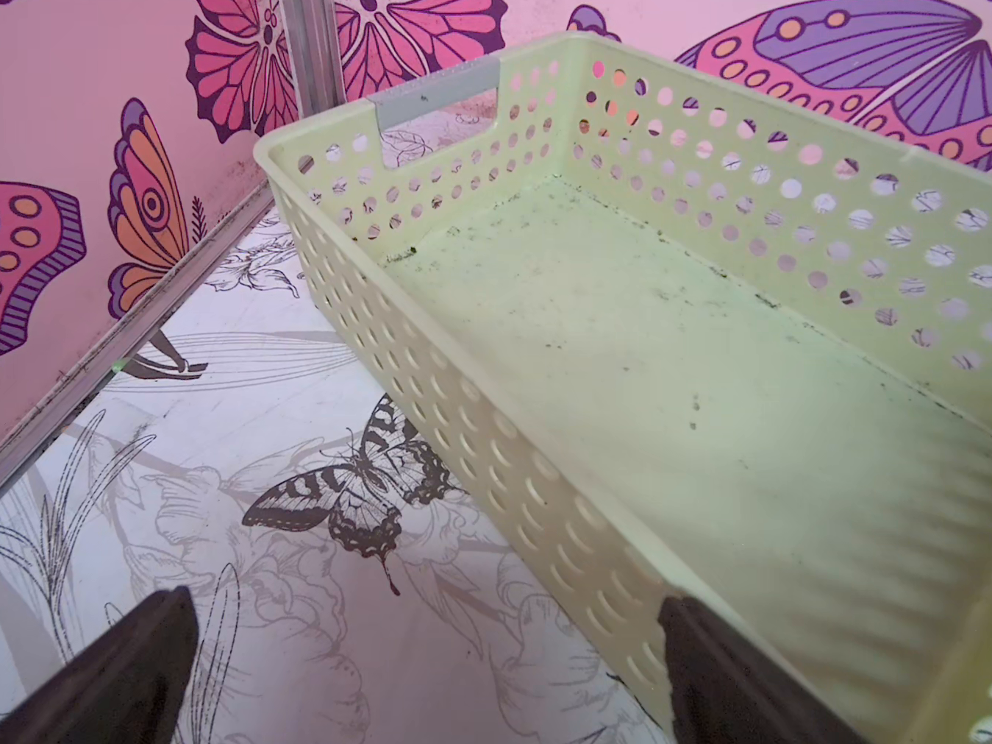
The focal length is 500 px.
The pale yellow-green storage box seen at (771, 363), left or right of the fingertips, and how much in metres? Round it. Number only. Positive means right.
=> +0.16
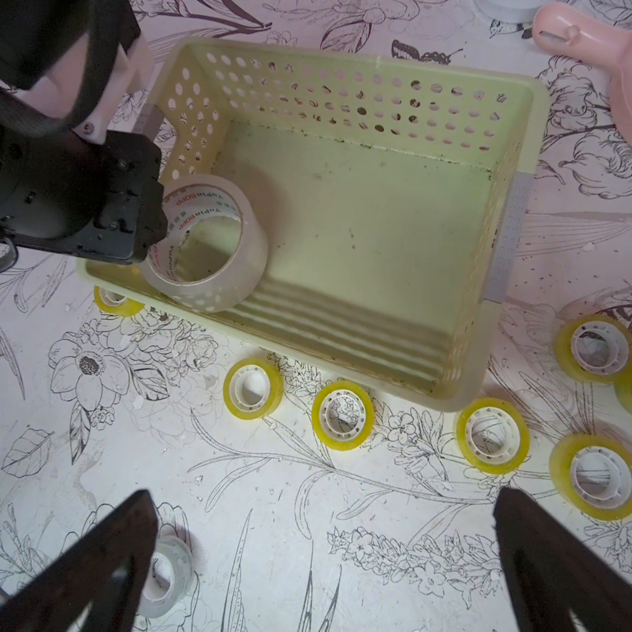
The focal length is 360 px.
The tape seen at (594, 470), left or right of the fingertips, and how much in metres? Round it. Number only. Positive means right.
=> +0.19
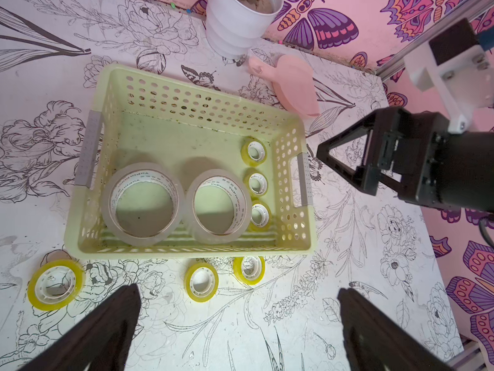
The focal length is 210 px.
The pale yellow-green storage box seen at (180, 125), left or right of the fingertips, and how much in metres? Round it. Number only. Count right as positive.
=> -0.10
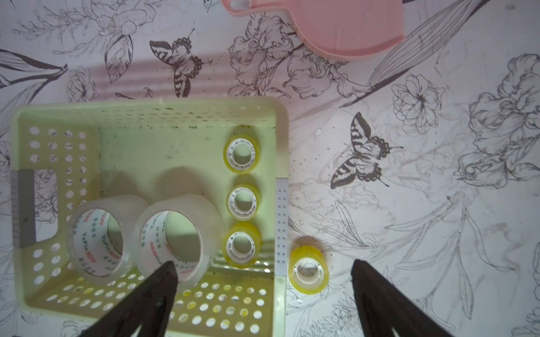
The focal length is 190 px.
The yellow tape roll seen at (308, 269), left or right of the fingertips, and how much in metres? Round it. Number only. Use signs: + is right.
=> +0.05
